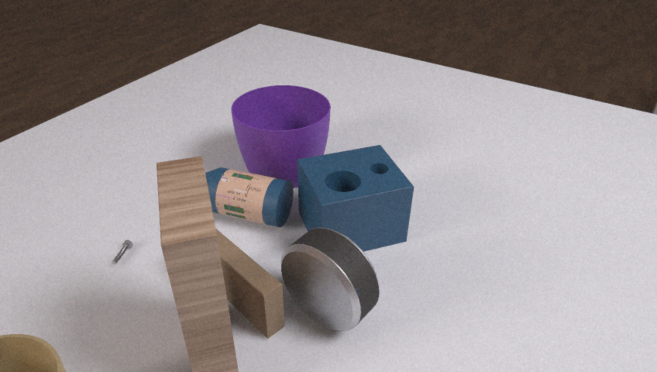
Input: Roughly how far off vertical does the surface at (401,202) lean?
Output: 0 degrees
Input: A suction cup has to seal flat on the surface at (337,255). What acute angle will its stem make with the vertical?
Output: 17 degrees
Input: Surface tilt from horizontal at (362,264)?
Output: 43 degrees
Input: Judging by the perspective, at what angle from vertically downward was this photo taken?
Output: 54 degrees
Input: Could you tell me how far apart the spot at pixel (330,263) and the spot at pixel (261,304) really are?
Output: 7cm
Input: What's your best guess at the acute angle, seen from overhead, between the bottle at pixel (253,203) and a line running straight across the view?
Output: 18 degrees
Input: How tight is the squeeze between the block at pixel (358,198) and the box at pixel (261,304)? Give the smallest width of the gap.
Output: 8cm
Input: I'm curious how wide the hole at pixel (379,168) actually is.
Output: 2cm
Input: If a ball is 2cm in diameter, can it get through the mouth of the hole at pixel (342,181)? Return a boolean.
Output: True
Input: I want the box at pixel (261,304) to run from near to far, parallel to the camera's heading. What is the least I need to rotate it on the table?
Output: 45 degrees
